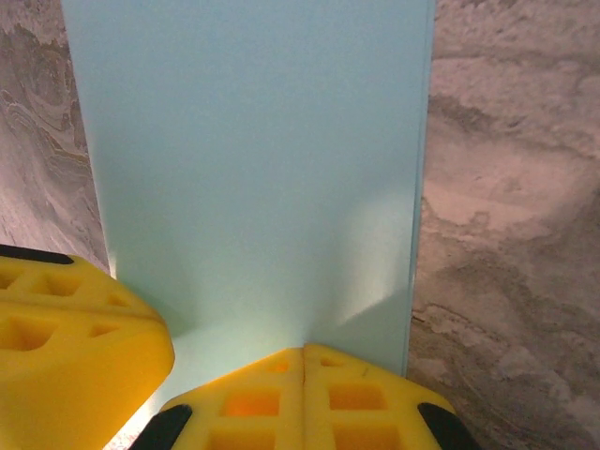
depth to pixel x=401, y=164 ... 6.7 centimetres.
pixel x=41, y=177 distance from lens ... 18.1 centimetres.
depth to pixel x=423, y=209 ... 6.7 centimetres.
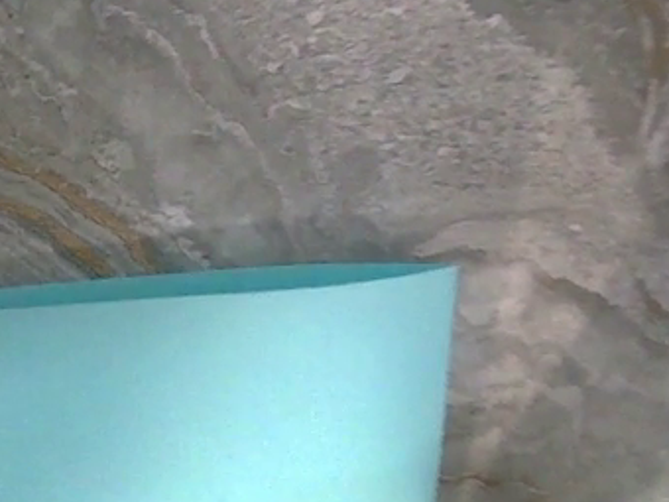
depth to pixel x=235, y=298 ... 14.8 centimetres.
pixel x=555, y=319 distance from lens ... 20.1 centimetres.
depth to pixel x=225, y=48 ... 14.8 centimetres.
